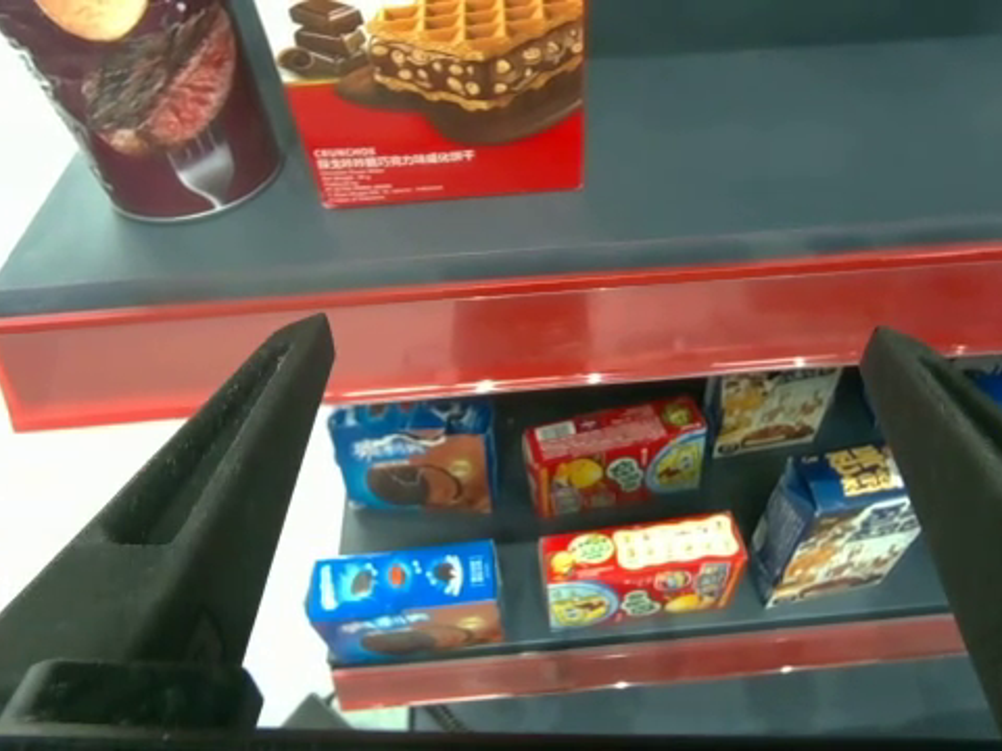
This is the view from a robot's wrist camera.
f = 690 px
Can the hand, opened 0.2 metres, get around the red wafer box seen at (610, 457)? yes
Which of the red wafer box seen at (610, 457) and the maroon can is at the front, depth-wise? maroon can
What size is the red wafer box seen at (610, 457) along its longest edge in m? Just the number. 0.123
